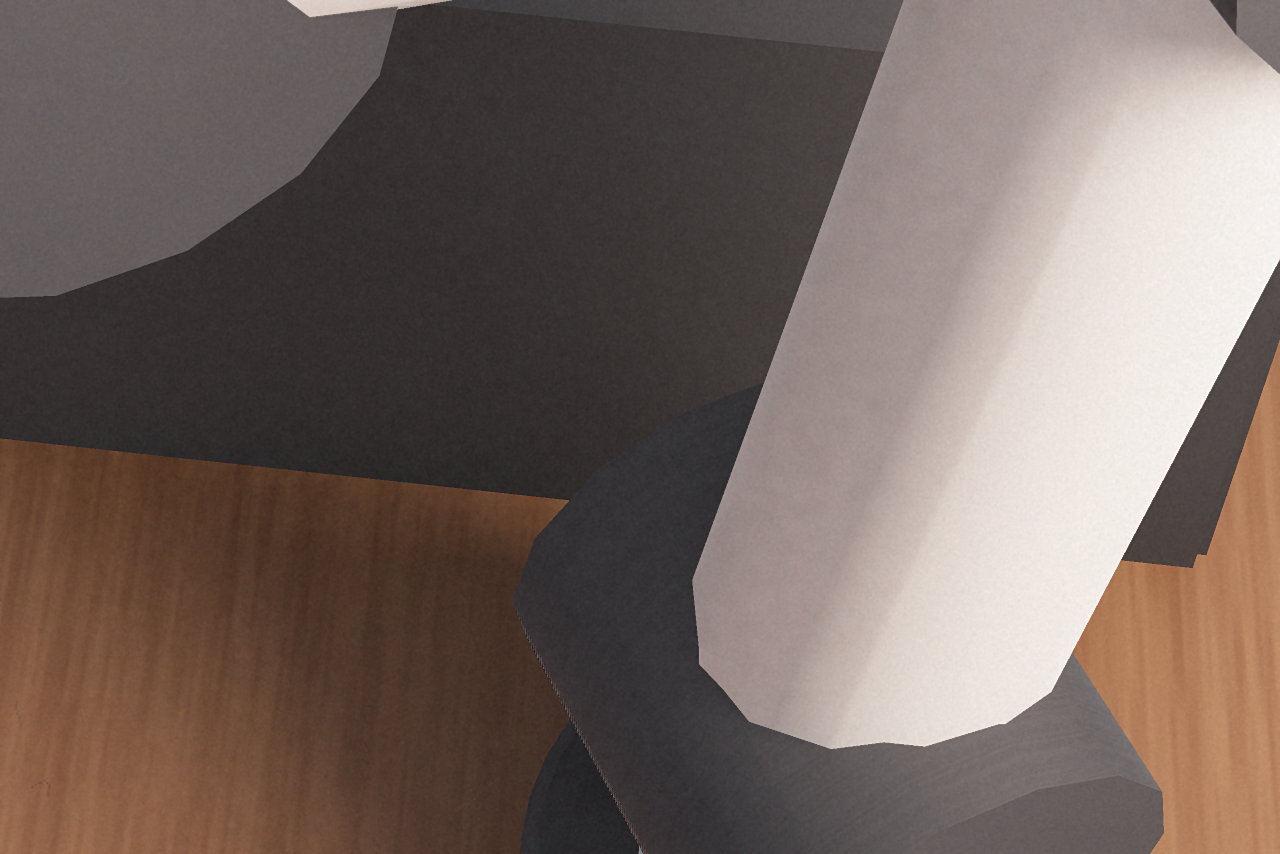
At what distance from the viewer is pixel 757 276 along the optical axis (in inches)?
30.40

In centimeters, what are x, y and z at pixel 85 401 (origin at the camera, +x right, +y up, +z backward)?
(-14.0, 0.6, -84.3)

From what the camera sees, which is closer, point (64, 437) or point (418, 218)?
point (418, 218)

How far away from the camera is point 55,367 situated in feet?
2.729

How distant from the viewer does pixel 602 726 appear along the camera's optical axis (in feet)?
2.284

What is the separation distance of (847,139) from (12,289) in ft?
0.830

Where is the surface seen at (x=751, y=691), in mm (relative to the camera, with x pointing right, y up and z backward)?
(22, -52, -658)

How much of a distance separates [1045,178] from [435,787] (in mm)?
325

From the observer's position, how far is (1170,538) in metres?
0.844

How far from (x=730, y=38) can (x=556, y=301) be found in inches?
4.15

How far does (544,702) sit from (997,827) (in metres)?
0.195

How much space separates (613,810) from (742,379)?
11.1 centimetres

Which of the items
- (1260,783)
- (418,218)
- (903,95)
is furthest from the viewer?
(1260,783)

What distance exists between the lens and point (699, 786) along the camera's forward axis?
669 millimetres

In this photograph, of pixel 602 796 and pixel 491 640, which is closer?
pixel 602 796

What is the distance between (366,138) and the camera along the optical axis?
2.445 ft

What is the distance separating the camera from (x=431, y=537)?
2.787 feet

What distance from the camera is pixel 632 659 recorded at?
2.245 ft

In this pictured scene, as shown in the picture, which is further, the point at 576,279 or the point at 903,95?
the point at 576,279

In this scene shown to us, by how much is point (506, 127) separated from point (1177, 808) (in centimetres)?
23.9

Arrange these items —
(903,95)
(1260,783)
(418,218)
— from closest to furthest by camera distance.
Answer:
(903,95)
(418,218)
(1260,783)

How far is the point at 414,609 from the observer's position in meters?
0.837

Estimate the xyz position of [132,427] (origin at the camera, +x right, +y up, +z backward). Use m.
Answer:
(-0.129, 0.000, -0.850)
